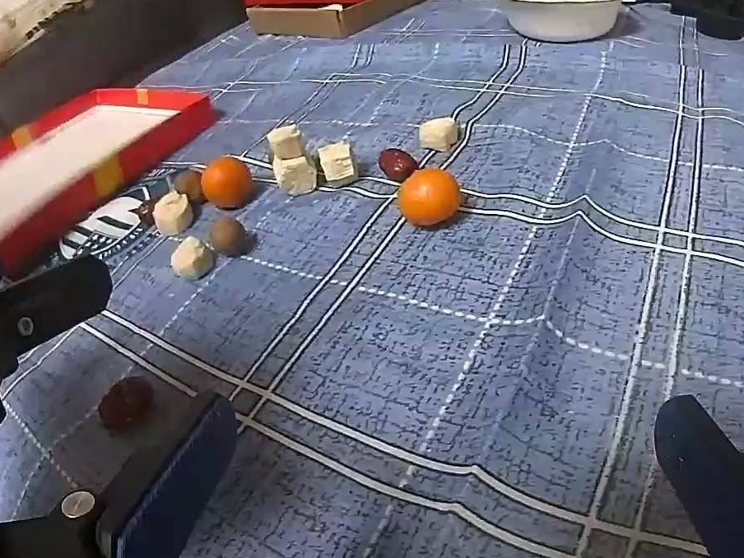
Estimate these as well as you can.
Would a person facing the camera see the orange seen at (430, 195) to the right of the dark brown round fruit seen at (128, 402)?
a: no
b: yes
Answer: a
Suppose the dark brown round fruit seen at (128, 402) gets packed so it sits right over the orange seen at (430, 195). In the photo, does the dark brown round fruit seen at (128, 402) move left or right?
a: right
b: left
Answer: a
